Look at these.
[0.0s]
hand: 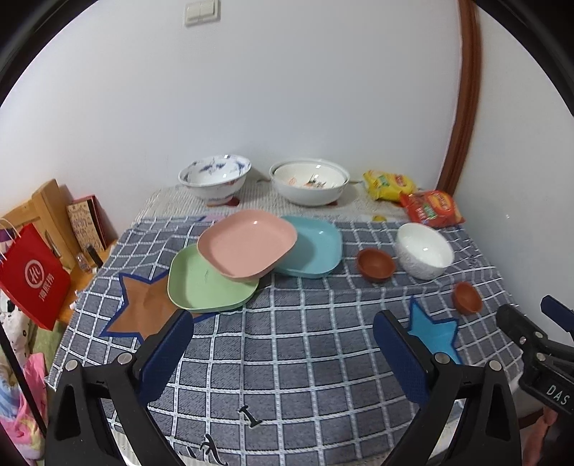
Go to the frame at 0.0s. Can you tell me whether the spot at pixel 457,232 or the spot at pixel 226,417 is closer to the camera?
Closer: the spot at pixel 226,417

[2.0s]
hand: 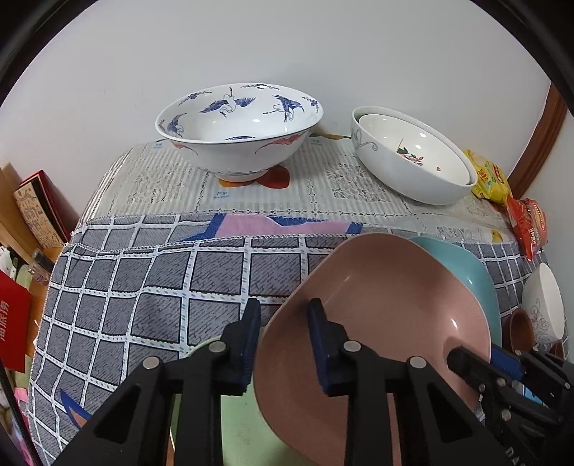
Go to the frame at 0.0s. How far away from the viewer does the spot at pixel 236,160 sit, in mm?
I'd estimate 545 mm.

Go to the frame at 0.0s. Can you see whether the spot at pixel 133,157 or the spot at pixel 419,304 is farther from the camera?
The more distant is the spot at pixel 133,157.

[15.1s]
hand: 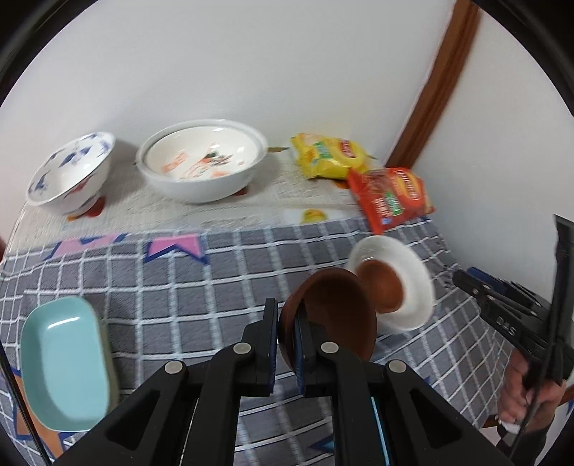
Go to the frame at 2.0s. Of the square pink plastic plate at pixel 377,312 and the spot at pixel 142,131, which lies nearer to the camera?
The square pink plastic plate at pixel 377,312 is the nearer one.

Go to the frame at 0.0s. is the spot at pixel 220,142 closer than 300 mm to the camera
No.

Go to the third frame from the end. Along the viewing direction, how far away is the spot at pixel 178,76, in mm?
About 393 mm from the camera.

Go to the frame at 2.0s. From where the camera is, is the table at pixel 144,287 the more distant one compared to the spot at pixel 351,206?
No.

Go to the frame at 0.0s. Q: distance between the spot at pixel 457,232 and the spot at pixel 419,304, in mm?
They're about 328 mm apart.

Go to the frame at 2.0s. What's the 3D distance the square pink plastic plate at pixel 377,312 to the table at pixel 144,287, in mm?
Straight line: 170 mm.

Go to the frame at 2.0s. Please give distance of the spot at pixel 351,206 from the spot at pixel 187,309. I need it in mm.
approx 189 mm

